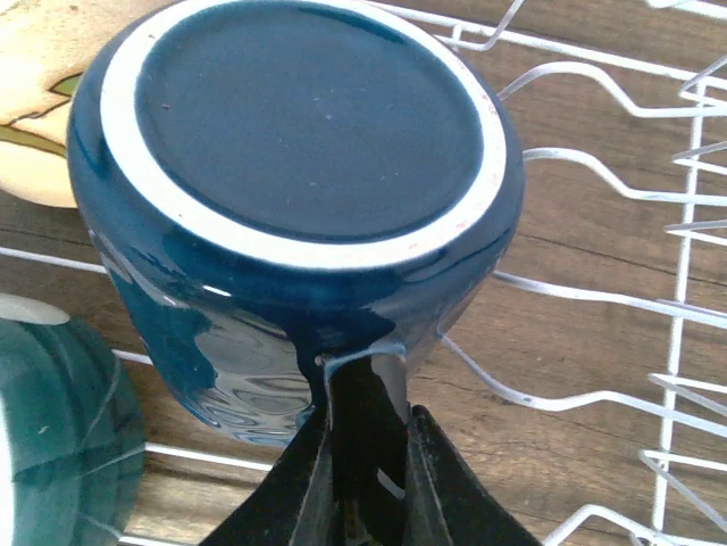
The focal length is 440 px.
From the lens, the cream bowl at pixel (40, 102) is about 5 inches away.
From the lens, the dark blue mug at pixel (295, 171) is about 3 inches away.
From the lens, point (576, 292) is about 8 inches away.
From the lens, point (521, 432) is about 8 inches away.
